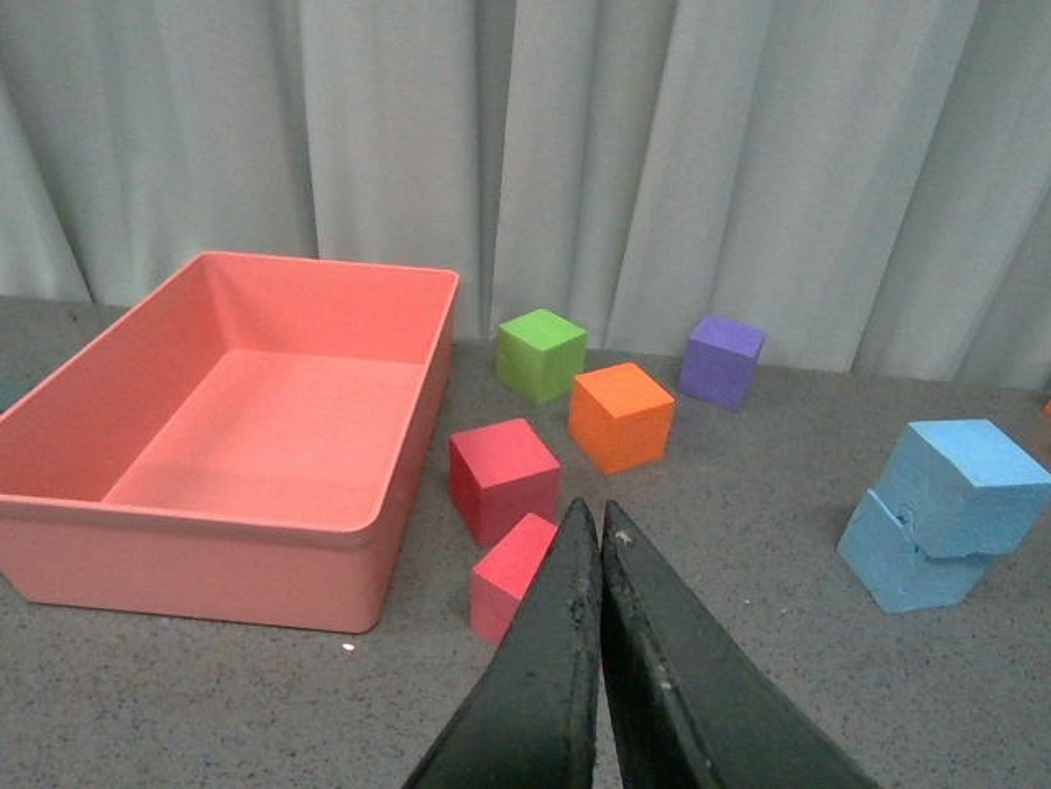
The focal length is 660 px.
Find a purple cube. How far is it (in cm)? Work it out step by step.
Pixel: (725, 346)
Endpoints: (706, 399), (732, 321)
Size in the image = √((732 − 706)² + (399 − 321)²) = 82 px
Real size ≈ 7.9 cm
Depth = focal length × real size ÷ size in the image = 660 × 7.9 ÷ 82 = 63.6 cm
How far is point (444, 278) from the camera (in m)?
0.603
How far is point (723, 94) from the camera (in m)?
0.544
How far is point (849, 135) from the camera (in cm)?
55.9
